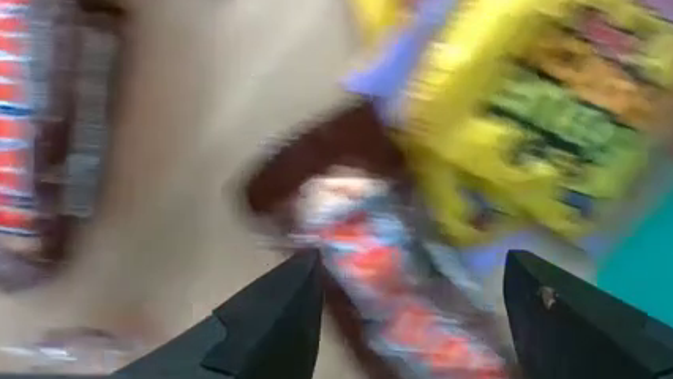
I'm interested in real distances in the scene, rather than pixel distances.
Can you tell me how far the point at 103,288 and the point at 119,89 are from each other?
0.051 meters

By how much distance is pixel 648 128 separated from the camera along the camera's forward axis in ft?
0.370

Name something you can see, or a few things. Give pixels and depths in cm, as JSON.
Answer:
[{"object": "red-brown bar", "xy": [409, 329], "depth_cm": 11.4}]

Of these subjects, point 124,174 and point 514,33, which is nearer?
point 514,33

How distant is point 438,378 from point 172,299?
0.070 m

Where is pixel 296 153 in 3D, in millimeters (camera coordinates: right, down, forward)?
(-9, -8, 122)

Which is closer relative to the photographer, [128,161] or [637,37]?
[637,37]

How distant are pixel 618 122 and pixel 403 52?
0.052 meters

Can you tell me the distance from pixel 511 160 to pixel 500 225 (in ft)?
0.067

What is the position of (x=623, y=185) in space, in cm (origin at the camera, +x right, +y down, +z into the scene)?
(7.0, -0.1, 12.0)

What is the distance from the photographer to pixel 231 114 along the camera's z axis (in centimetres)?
13.6

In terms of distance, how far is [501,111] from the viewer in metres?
0.110

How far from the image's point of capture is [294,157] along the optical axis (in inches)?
4.79

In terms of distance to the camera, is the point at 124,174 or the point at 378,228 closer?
the point at 378,228

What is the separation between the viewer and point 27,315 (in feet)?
0.449

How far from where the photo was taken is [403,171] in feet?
0.383

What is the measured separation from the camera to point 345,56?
13.5 cm

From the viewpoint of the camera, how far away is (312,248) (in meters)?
0.113
